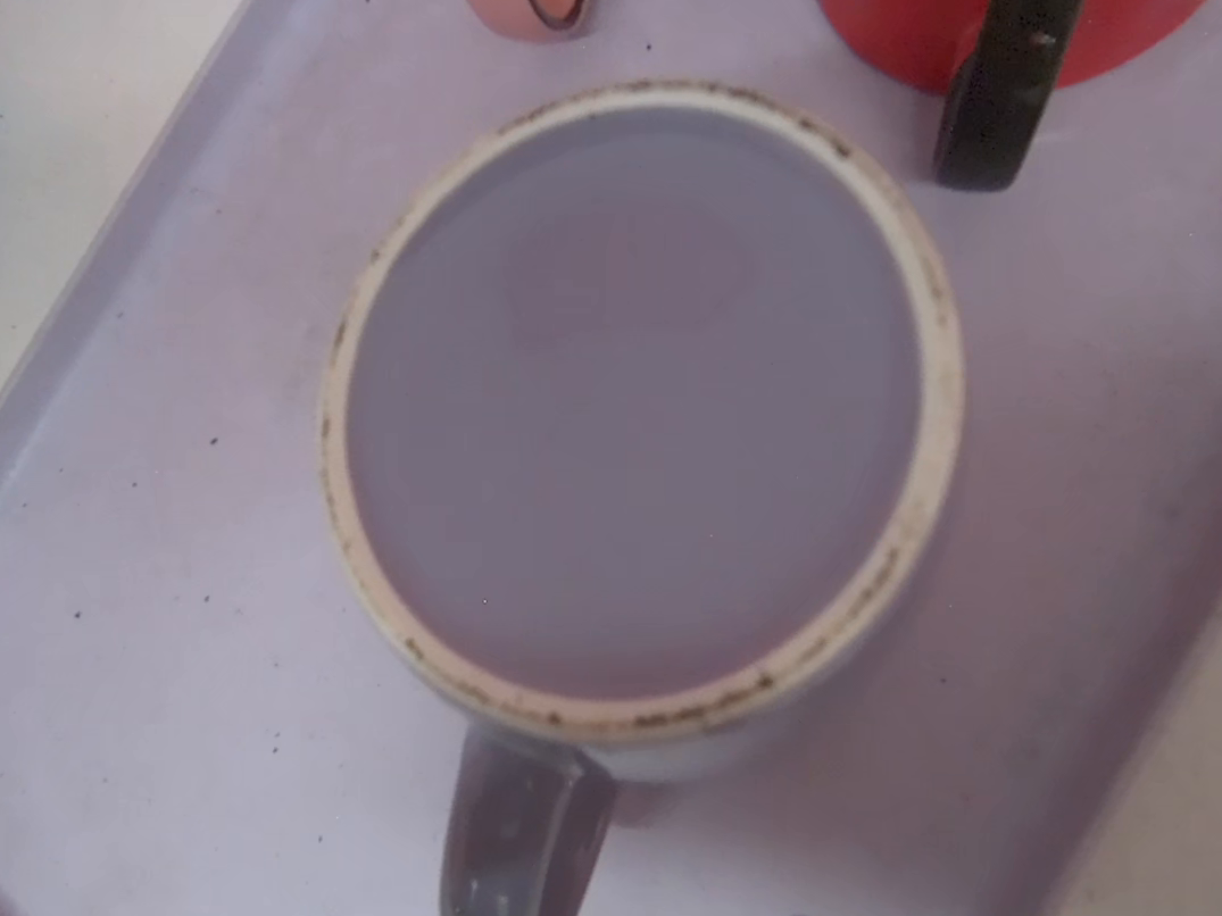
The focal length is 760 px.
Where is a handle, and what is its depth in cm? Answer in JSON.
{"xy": [981, 132], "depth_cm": 13.4}
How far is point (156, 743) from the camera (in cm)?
19.4
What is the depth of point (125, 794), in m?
0.194
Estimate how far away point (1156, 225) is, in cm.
15.2
